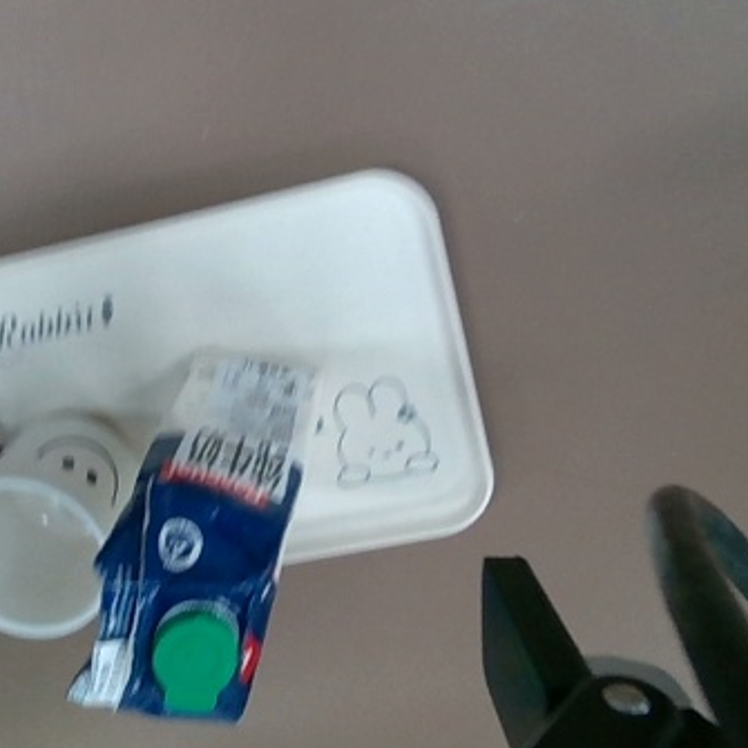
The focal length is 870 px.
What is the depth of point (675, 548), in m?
0.12
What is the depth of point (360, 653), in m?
0.55
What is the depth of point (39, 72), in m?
0.47
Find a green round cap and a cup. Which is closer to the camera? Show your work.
Green round cap: pixel (197, 639), depth ≈ 32.7 cm
Cup: pixel (27, 523), depth ≈ 50.4 cm
Comparison: 32.7 < 50.4
Closer: green round cap
